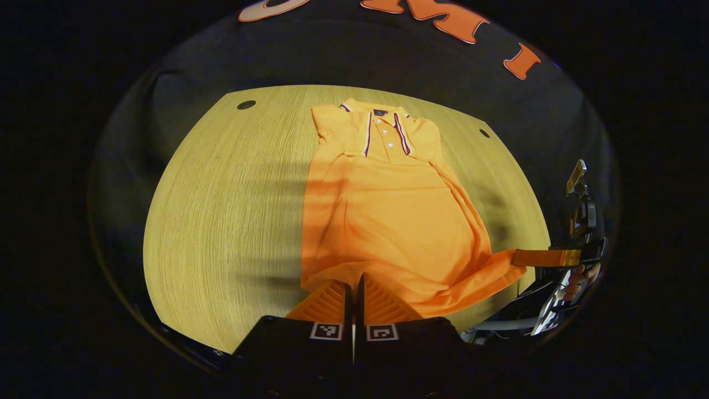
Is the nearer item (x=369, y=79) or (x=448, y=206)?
(x=448, y=206)

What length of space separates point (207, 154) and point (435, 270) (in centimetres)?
49.8

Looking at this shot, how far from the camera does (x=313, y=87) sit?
0.450m

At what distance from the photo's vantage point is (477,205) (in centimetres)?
31.0

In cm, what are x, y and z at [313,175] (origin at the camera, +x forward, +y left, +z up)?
(28.0, 6.5, 5.2)

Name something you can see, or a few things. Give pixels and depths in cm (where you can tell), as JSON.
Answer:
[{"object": "orange polo shirt", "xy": [388, 216], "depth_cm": 26.5}, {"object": "wooden table", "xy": [232, 199], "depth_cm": 23.9}, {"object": "black booth wall", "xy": [343, 61]}]

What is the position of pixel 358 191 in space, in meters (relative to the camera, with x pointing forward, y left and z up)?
(0.276, -0.007, 0.021)

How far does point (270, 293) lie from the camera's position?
0.186m

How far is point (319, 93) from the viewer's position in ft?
1.418

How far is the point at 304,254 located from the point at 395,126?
0.371 m

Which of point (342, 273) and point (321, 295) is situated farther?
point (342, 273)

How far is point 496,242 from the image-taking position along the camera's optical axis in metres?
0.273

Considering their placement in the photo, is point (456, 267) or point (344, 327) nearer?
point (344, 327)

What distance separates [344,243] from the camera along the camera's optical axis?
0.762 feet

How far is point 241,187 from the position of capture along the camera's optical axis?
252mm

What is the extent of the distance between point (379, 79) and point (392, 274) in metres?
0.621

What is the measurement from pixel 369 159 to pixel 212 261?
0.330 meters

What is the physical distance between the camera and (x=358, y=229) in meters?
0.246
